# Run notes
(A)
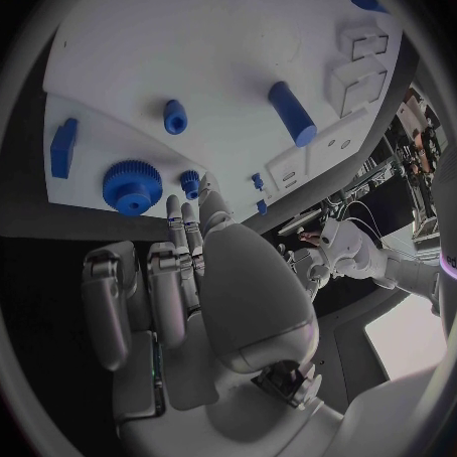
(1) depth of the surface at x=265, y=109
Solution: roughly 0.089 m
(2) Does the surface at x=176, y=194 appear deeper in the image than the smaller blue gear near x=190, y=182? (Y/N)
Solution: Y
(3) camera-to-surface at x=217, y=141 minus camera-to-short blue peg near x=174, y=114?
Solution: roughly 0.049 m
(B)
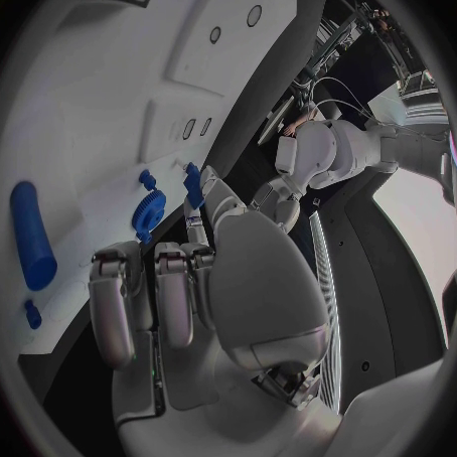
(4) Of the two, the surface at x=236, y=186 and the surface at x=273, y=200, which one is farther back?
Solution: the surface at x=236, y=186
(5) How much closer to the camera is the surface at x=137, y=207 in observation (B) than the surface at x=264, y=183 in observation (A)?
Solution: 0.073 m
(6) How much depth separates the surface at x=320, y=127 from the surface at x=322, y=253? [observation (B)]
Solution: roughly 1.843 m
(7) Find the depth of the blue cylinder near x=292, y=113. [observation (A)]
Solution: roughly 0.066 m
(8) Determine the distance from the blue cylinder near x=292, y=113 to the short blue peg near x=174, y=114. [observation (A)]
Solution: roughly 0.068 m
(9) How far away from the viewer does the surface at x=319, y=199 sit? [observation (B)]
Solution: roughly 2.679 m
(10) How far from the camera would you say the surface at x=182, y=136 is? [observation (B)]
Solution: roughly 0.136 m
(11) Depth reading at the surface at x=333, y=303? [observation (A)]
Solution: roughly 2.275 m
